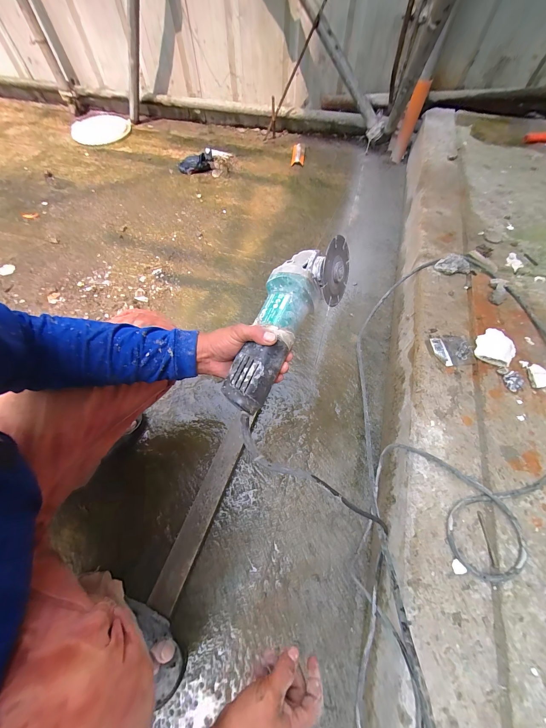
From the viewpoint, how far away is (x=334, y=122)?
125.7 centimetres

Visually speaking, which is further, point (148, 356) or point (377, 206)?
point (377, 206)

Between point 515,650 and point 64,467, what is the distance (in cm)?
64.7

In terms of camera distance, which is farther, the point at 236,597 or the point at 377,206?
the point at 377,206

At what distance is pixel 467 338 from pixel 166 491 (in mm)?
755

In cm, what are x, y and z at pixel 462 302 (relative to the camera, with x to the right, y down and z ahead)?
(45.0, -14.5, 63.9)

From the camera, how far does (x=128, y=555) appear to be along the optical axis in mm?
546

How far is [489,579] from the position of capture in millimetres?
385

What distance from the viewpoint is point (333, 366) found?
775 mm

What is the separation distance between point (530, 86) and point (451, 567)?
1.59 meters

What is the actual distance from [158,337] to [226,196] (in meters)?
1.05

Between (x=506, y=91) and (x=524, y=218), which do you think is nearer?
(x=524, y=218)

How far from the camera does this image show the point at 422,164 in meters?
0.93

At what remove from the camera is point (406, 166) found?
1.16m

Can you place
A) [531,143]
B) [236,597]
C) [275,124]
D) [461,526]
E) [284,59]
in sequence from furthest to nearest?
[275,124]
[284,59]
[531,143]
[236,597]
[461,526]

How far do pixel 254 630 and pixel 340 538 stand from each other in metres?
0.23

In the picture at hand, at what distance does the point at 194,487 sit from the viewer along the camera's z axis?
0.62 meters

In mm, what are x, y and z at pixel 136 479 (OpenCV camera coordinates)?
(-319, 270, 628)

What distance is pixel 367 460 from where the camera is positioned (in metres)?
0.65

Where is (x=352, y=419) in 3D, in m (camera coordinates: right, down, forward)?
(0.207, 0.144, 0.699)

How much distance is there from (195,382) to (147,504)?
309 mm

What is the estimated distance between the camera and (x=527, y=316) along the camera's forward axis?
61.3cm

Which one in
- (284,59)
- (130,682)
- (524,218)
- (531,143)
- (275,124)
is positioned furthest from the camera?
(275,124)
